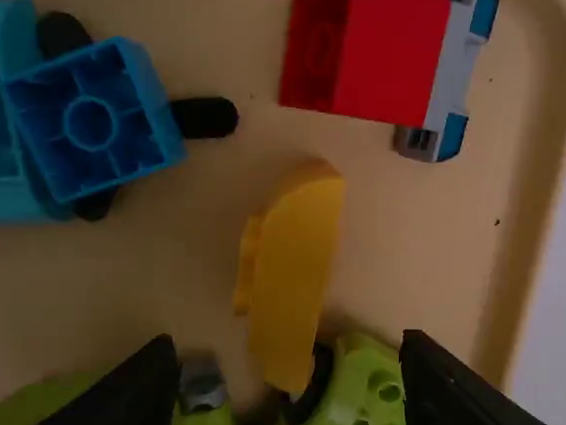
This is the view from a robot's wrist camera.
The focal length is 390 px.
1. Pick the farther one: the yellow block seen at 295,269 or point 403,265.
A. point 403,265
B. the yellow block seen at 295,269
A
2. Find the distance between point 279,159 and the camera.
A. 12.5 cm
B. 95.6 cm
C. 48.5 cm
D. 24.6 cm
A
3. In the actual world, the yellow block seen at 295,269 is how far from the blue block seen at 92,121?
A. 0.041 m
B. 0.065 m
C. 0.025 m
B
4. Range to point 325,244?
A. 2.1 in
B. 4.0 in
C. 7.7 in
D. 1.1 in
B
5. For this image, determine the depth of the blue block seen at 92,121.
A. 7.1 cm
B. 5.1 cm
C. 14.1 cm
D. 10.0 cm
D
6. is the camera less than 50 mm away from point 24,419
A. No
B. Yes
A
